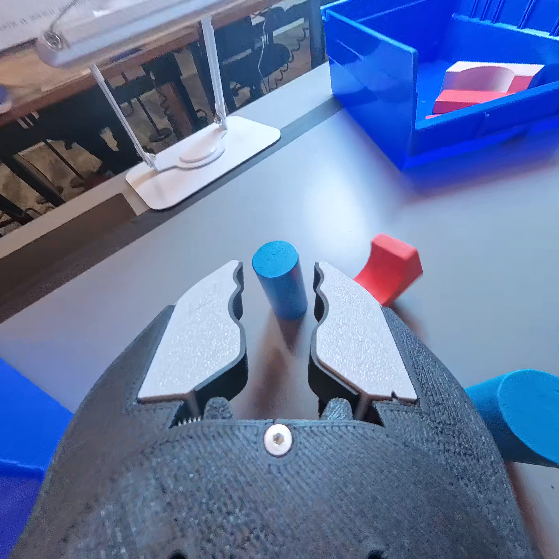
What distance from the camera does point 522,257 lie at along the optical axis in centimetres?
17.6

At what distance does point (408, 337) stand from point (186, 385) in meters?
0.07

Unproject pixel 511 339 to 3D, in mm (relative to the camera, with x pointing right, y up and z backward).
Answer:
(146, -37, -148)

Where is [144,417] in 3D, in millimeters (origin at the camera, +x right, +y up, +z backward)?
(-33, -34, -57)

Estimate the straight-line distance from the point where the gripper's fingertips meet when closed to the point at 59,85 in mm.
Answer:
1552

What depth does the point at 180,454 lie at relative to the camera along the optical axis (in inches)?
1.86

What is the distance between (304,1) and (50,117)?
1597 millimetres

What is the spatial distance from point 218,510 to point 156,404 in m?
0.03

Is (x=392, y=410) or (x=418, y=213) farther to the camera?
(x=418, y=213)

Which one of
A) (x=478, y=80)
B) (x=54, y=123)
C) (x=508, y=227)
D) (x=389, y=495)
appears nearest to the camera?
(x=389, y=495)

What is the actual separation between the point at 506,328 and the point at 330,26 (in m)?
0.42

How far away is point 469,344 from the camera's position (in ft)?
0.49

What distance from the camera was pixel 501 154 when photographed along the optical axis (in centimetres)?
24.3

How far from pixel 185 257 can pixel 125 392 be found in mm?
205

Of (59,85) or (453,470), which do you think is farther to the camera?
(59,85)

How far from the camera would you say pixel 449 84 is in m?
0.30

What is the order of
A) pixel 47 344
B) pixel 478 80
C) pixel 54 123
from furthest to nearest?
1. pixel 54 123
2. pixel 478 80
3. pixel 47 344

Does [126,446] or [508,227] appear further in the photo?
[508,227]

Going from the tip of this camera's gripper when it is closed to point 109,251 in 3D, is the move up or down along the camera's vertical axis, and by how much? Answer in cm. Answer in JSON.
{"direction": "up", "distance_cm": 2.5}

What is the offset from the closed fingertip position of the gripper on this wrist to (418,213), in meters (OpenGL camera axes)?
(0.131, 0.053, -0.076)

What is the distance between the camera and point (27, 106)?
3.200 ft

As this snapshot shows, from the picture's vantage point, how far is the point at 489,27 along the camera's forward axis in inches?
12.08

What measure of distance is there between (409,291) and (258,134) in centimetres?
33.6

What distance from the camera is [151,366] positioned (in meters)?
0.07

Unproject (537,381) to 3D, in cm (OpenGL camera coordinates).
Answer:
(9.4, -3.7, -8.5)

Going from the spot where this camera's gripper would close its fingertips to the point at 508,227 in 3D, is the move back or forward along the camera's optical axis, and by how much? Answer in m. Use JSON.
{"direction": "forward", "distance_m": 0.048}

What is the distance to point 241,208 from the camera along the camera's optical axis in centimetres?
28.0
